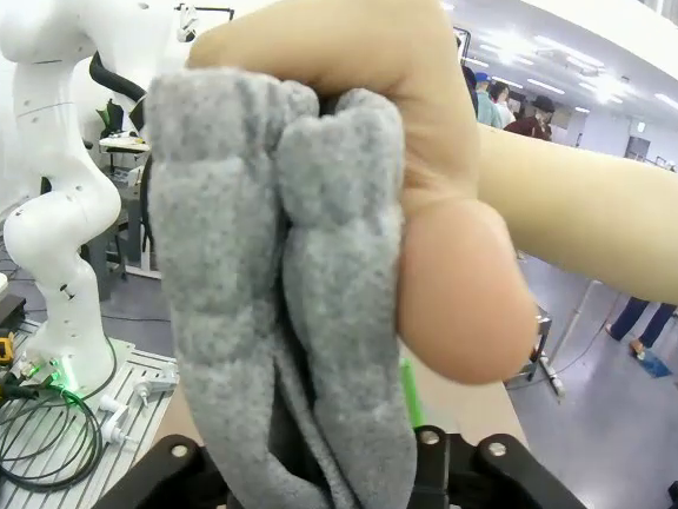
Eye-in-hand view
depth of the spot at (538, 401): 2069 mm
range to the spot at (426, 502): 78 mm
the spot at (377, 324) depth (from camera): 63 mm
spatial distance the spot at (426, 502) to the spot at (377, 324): 46 mm
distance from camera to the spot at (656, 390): 2274 mm
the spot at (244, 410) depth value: 63 mm
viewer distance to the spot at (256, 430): 65 mm
